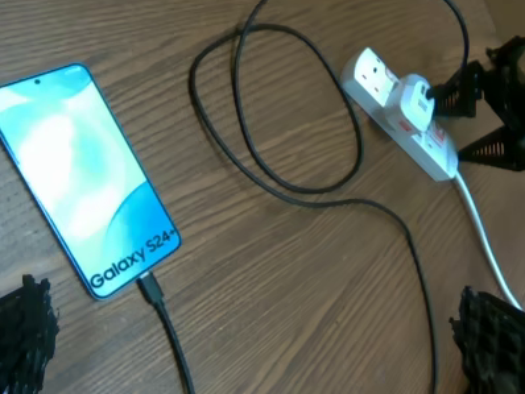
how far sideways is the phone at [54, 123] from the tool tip Left by 6 inches
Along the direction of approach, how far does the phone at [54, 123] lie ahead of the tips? 8 inches
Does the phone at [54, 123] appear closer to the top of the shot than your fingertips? Yes
